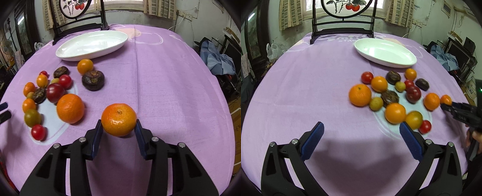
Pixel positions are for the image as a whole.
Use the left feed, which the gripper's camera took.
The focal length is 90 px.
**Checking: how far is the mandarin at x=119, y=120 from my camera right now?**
3.8 inches

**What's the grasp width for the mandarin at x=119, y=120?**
1.6 inches

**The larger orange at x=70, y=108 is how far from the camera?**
4.4 inches

